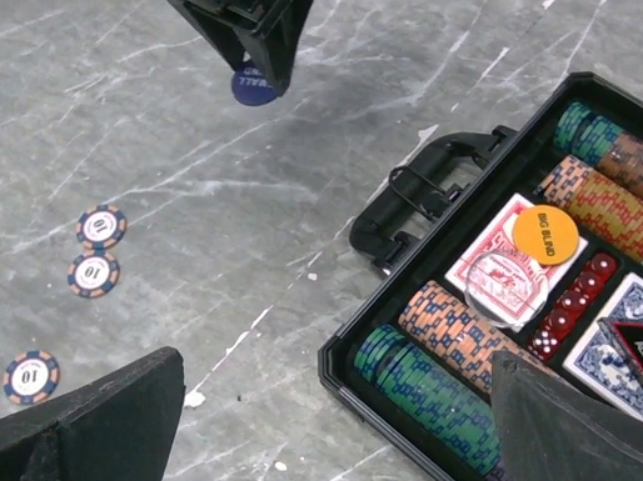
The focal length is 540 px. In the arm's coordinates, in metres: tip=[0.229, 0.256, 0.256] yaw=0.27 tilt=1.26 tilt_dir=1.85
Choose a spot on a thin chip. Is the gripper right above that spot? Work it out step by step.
Thin chip: at (34, 371)
Spot straight below the gripper: (364, 456)
Error right in the image: about -0.244 m
Error up in the image: about 0.059 m
Image right, in the arm's axes = (cos(yaw), sin(yaw)) = (cos(0.27), sin(0.27)) = (0.964, 0.267)
Image up, in the arm's axes = (-sin(yaw), cos(yaw)) = (-0.267, 0.964)
Move = error right * image right + error up * image up = -0.244 * (0.964, 0.267) + 0.059 * (-0.267, 0.964) = (-0.251, -0.008) m
Goal = tip + move = (0.229, 0.256) + (-0.251, -0.008) = (-0.022, 0.248) m
Distance to move = sqrt((-0.251)^2 + (-0.008)^2) = 0.251 m
Lined up (within 0.02 m)? 0.251 >= 0.02, so no
